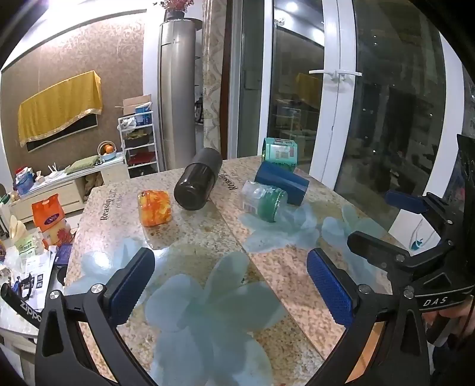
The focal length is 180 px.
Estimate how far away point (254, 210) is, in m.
0.34
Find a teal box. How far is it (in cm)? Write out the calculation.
Pixel: (279, 152)
Edge pixels: (262, 152), (297, 156)
Apparent span = sqrt((297 - 262)^2 + (156 - 152)^2) = 35 px
True span ≈ 9.7 cm
Distance from the camera = focal length * true span / apparent span = 180 * 9.7 / 35 = 49.9 cm
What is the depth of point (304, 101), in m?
0.91
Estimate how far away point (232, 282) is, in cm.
23.5
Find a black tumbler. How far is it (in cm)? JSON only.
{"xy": [193, 188], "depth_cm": 33.6}
